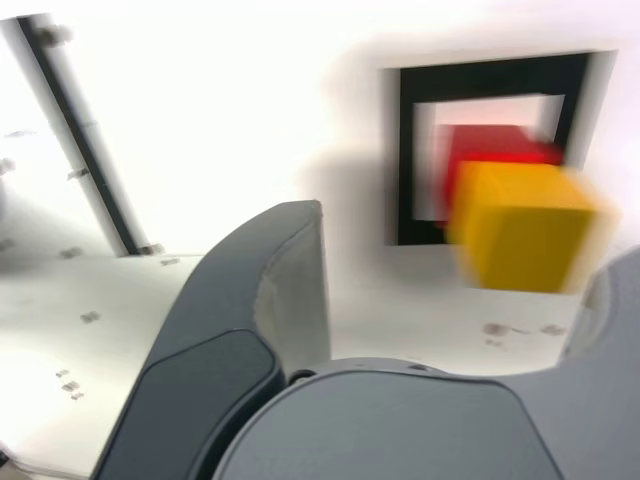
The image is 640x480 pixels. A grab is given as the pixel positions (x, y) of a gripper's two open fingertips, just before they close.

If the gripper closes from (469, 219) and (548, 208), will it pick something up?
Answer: No

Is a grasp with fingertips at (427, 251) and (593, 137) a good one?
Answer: Yes

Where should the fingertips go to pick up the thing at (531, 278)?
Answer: [[439, 272], [606, 135]]

